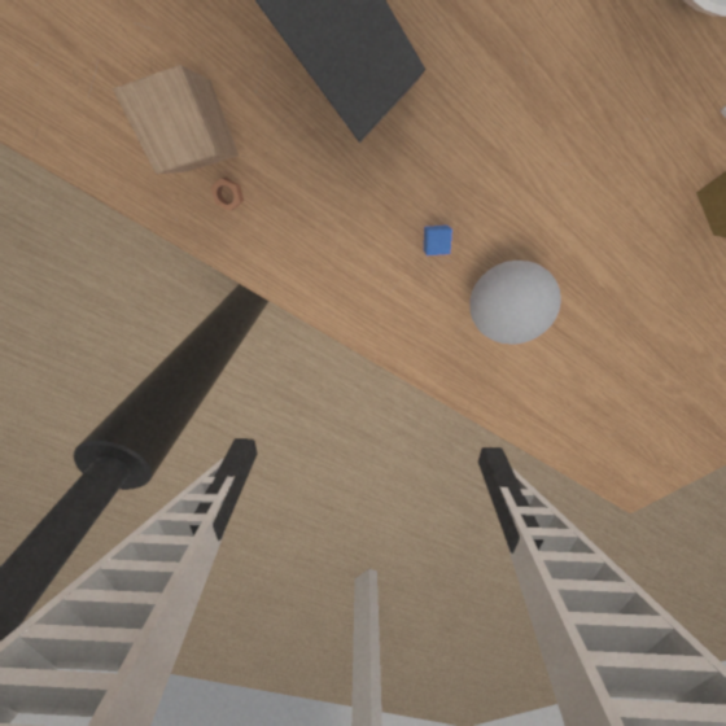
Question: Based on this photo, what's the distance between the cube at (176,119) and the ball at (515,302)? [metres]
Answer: 0.245

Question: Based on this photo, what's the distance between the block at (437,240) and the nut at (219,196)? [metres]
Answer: 0.171

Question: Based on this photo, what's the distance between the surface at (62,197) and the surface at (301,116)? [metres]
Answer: 0.969

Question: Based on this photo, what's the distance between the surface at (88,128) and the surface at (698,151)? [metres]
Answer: 0.439

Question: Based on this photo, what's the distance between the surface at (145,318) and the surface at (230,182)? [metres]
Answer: 0.956

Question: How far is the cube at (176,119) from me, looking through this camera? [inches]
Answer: 7.4

